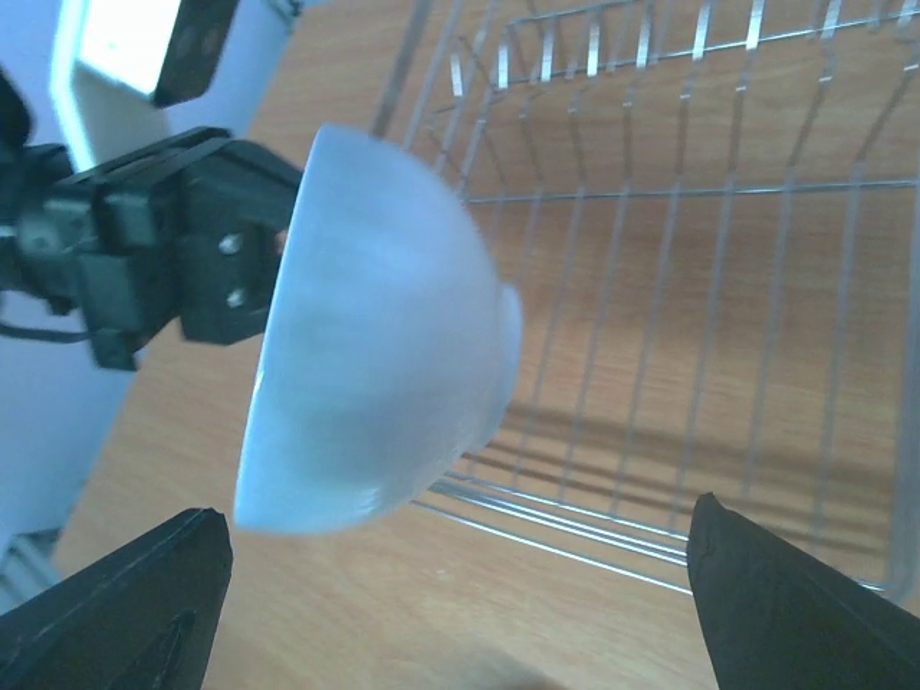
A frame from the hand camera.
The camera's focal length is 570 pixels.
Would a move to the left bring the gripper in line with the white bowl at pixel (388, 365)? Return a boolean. true
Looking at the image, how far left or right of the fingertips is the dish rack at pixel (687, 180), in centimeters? right 14.7
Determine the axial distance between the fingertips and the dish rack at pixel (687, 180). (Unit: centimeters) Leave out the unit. 30.4
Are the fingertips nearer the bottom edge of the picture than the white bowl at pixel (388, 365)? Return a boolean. true
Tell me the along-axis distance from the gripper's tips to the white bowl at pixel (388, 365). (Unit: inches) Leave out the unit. 1.5
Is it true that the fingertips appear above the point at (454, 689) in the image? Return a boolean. true
